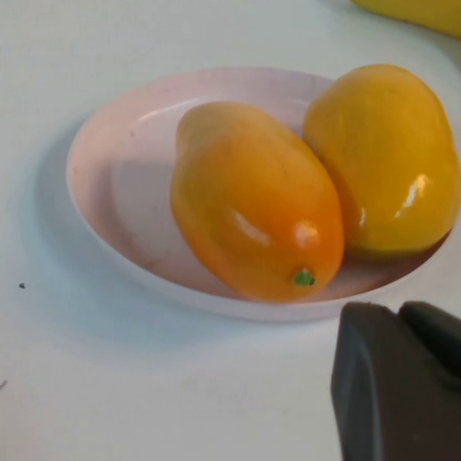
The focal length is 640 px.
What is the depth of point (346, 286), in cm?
27.7
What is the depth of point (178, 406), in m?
0.237
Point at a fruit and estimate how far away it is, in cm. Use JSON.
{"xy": [256, 204], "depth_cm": 23.1}
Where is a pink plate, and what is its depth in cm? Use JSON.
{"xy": [122, 153], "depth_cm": 34.5}
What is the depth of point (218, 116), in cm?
27.7
